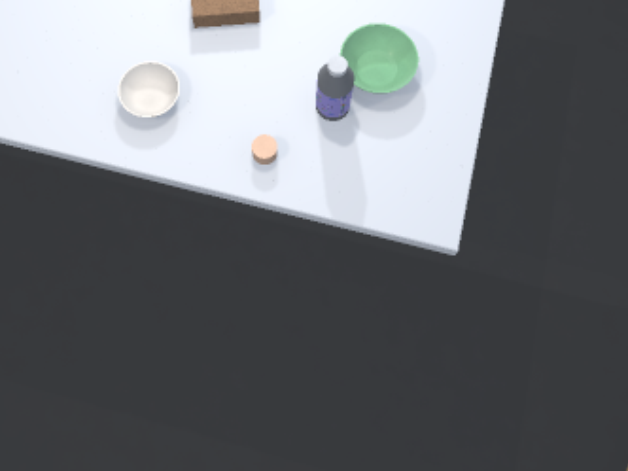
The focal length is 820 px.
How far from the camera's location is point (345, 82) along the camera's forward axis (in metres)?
1.25

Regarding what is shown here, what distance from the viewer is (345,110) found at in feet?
4.38

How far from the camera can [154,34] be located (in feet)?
4.56

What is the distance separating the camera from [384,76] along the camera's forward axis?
4.521 feet

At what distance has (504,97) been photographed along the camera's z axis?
215.2 centimetres

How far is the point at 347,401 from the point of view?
1.93 m

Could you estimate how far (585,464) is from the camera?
191.0 centimetres

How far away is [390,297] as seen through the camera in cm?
199.7
